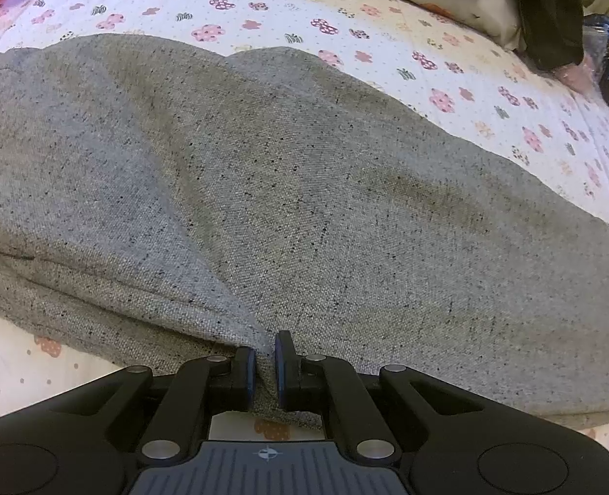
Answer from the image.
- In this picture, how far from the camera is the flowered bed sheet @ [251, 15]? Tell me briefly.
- In camera coordinates, the flowered bed sheet @ [251, 15] has a depth of 12.4 inches.
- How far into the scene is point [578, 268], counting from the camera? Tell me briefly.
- Point [578, 268] has a depth from the camera of 8.7 inches.
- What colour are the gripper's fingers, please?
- Black
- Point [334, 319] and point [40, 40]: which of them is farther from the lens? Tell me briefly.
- Out of point [334, 319] and point [40, 40], the one further from the camera is point [40, 40].
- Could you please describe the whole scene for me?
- A black two-fingered gripper is pinching a large piece of grey woven fabric, which is bunched into folds where the fingers meet. The fabric is spread over a pale sheet printed with small pink and other coloured motifs. A few partly visible items, including something dark, sit in the top right corner.
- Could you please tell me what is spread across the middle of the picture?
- A piece of woven fabric
